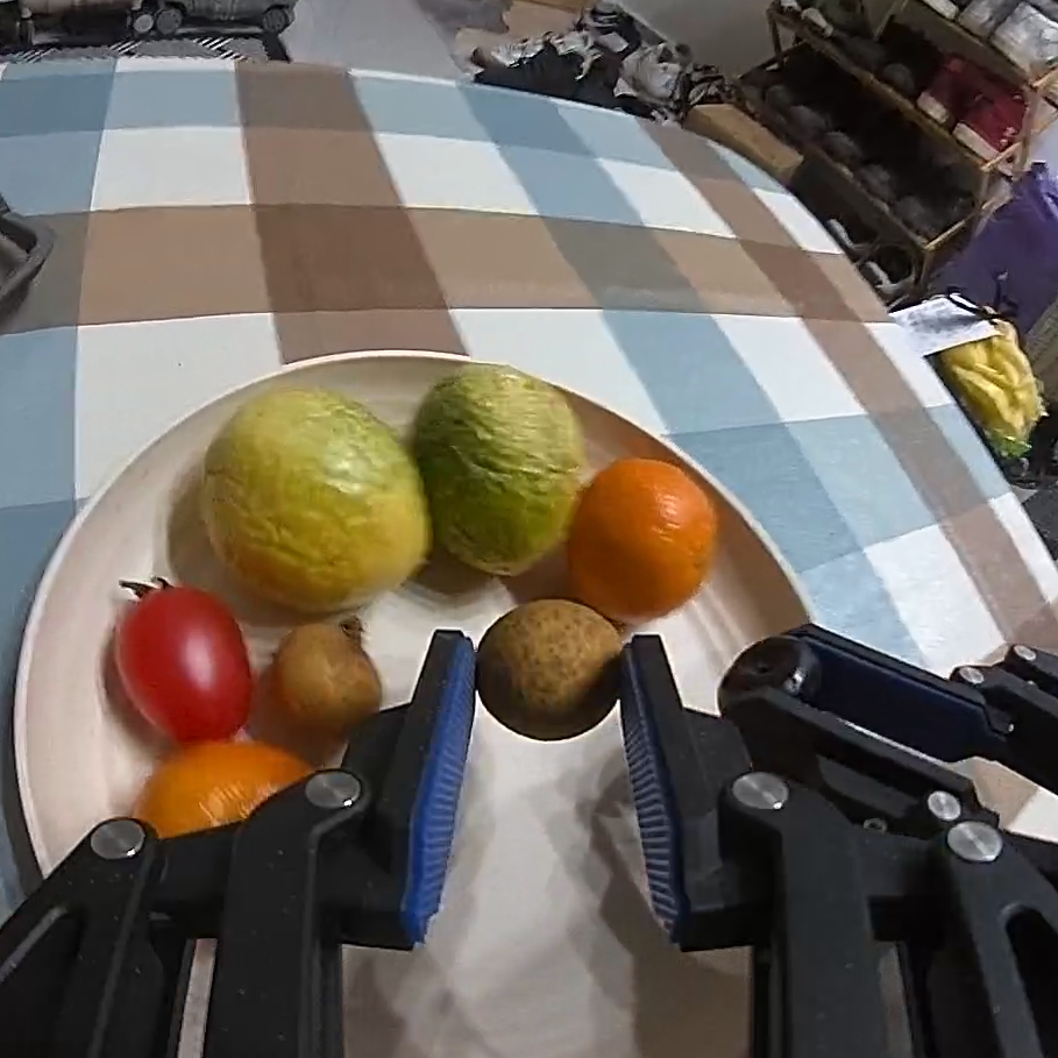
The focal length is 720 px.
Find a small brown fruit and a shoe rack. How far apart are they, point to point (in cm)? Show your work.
Small brown fruit: at (549, 654), depth ≈ 12.2 cm
Shoe rack: at (892, 8), depth ≈ 122.8 cm
Offset in the image plane ≈ 132.0 cm
Depth offset = 122.8 - 12.2 = 110.6 cm
Straight-line distance = √(offset in the image plane² + depth offset²) = √(132.0² + 110.6²) = 172.2 cm
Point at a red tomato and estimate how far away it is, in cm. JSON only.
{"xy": [180, 654], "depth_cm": 12.3}
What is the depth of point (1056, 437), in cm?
77.5
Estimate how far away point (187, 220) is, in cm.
23.2
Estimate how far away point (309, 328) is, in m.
0.224
